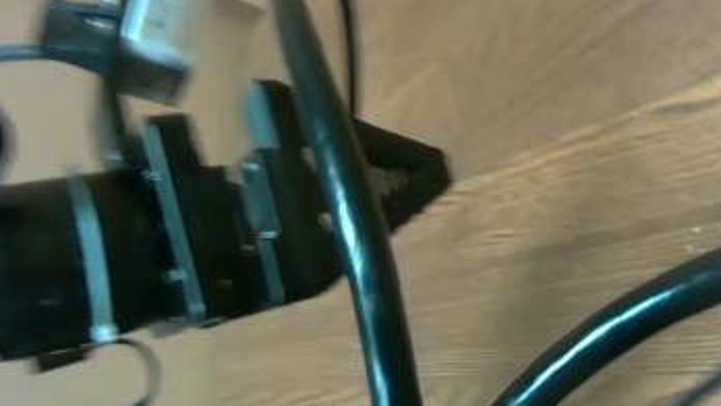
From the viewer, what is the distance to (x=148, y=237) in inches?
8.62

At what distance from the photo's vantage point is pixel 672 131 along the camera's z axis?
37.8cm

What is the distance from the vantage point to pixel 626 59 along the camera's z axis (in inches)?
16.46

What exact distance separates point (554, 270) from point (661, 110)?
0.122m

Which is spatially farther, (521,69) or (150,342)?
(150,342)

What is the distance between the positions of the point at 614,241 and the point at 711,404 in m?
0.114

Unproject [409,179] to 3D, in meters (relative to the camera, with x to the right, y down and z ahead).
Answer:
(0.018, -0.008, 0.240)

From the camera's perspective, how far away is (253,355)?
2.724 ft

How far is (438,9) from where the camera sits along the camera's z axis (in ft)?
2.038

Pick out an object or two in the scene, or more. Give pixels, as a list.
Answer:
- black cable [349,226]

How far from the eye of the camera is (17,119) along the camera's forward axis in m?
0.876

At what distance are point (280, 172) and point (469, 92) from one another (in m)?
0.380

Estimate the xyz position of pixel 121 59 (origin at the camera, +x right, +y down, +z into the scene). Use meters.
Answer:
(-0.079, -0.048, 0.242)

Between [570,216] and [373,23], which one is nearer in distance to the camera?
[570,216]

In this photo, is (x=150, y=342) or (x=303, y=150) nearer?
(x=303, y=150)

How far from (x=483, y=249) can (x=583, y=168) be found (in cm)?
10.4

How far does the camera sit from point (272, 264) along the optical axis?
203 millimetres

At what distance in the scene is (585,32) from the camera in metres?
0.456
